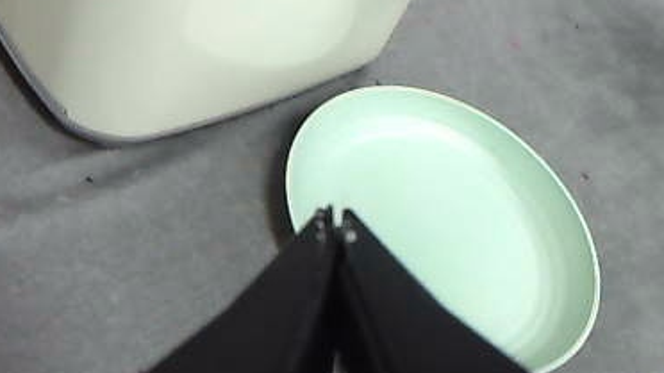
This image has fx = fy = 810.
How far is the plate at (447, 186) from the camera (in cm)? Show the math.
Real span ≈ 20.3 cm
Edges: (305, 119), (598, 297)
Span in pixels = sqrt((598 - 305)^2 + (297 - 119)^2) = 343 px
Depth = focal length * real span / span in pixels = 810 * 20.3 / 343 = 47.9 cm
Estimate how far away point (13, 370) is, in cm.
35.6
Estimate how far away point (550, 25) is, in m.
0.71
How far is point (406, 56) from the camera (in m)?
0.61
